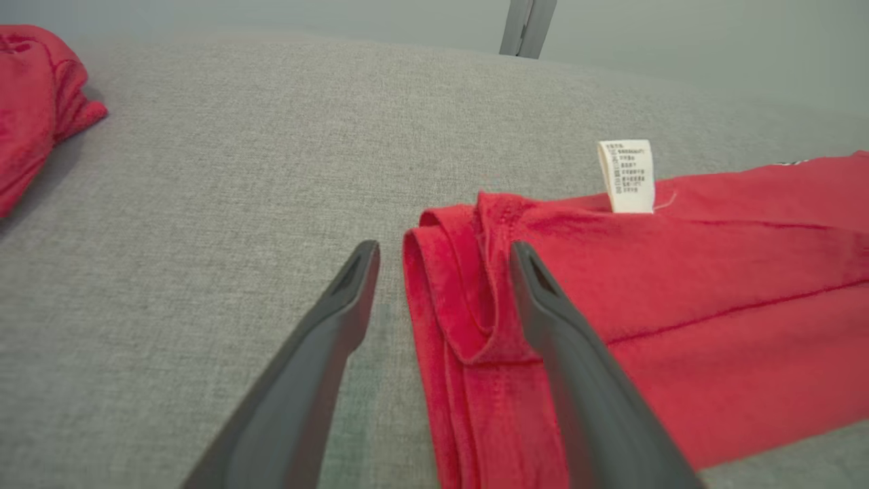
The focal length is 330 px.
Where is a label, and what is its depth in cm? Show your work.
Position in the image: (625, 175)
Edges: (624, 140), (630, 212)
Apparent size = sqrt((630 - 624)^2 + (212 - 140)^2) = 72 px
Physical size: about 3.0 cm
Depth = focal length * physical size / apparent size = 330 * 3.0 / 72 = 13.8 cm
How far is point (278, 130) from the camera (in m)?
0.184
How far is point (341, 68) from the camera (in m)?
0.242
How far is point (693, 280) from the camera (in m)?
0.127
